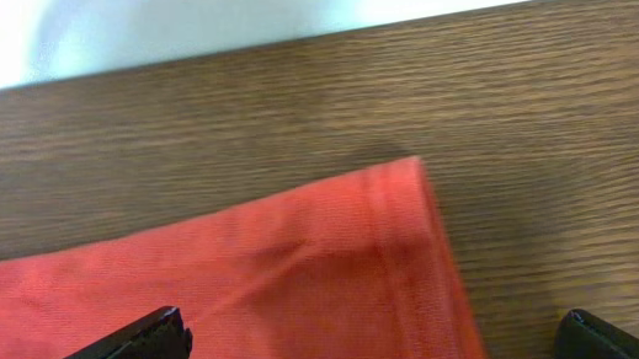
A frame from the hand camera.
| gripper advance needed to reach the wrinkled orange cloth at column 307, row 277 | 2 centimeters |
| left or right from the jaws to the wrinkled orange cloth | left |
